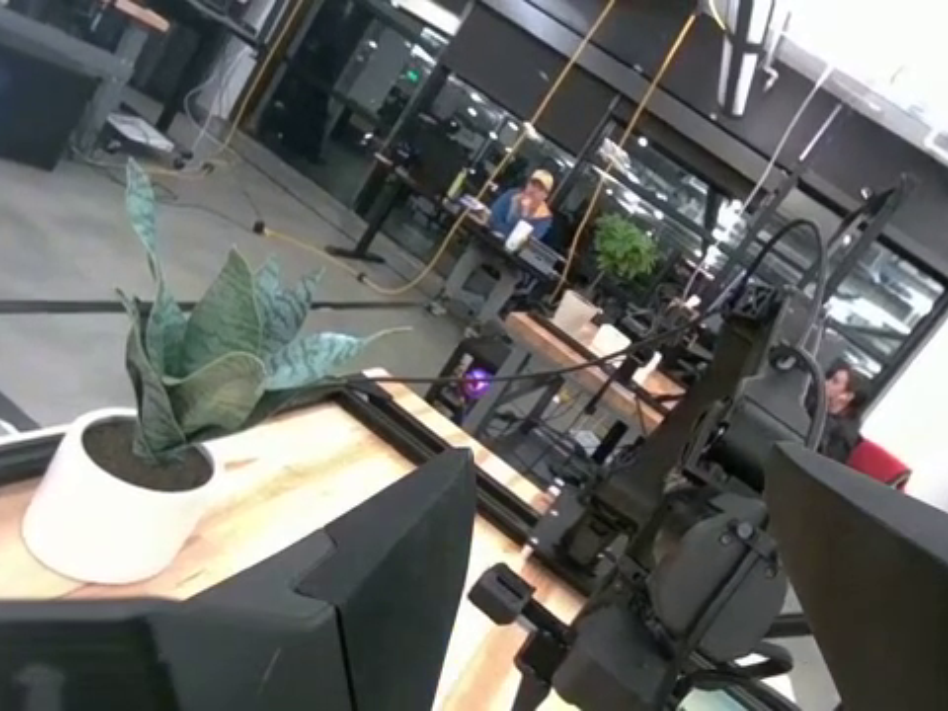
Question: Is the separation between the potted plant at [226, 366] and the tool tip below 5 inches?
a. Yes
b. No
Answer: b

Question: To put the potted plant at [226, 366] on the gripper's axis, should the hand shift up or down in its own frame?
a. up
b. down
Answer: b

